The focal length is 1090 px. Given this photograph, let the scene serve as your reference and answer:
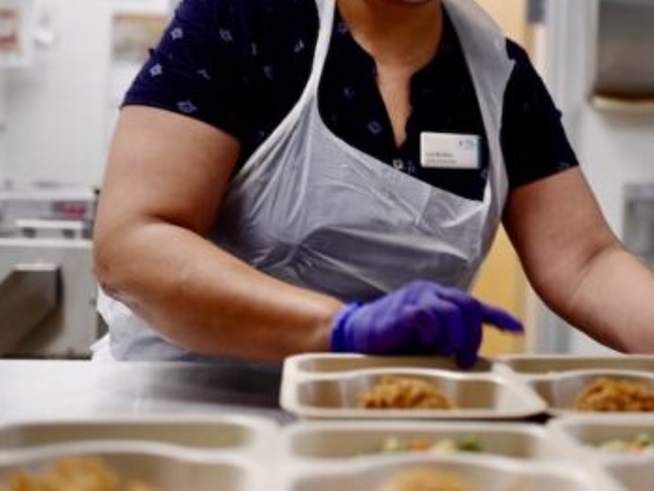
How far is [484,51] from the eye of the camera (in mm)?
1961

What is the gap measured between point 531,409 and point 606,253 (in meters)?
0.82

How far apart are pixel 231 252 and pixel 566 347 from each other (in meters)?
2.19

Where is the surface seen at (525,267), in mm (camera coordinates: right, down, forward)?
(367, 41, 1998)

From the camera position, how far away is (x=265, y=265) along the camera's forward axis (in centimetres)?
181

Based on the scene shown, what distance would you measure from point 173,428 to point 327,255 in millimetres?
729

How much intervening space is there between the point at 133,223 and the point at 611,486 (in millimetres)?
901

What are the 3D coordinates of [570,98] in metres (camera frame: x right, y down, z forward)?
(0.83, -0.50, 3.66)

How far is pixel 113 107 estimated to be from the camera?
5.90 meters

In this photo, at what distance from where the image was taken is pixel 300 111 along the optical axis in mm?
1753

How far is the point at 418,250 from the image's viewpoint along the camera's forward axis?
1789 millimetres

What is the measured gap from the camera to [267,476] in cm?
95

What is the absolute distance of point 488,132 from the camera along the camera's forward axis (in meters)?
1.87

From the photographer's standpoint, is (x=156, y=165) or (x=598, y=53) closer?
(x=156, y=165)

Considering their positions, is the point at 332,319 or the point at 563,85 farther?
the point at 563,85

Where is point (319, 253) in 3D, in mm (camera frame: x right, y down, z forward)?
(-10, 13, 1791)

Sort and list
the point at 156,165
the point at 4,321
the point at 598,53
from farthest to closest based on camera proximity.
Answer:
1. the point at 598,53
2. the point at 4,321
3. the point at 156,165

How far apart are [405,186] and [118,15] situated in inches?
170

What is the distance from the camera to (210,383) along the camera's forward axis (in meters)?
1.50

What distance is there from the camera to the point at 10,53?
15.0ft

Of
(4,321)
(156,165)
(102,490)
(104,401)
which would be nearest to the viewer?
(102,490)

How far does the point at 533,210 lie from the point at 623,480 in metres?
1.01

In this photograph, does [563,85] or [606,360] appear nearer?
[606,360]
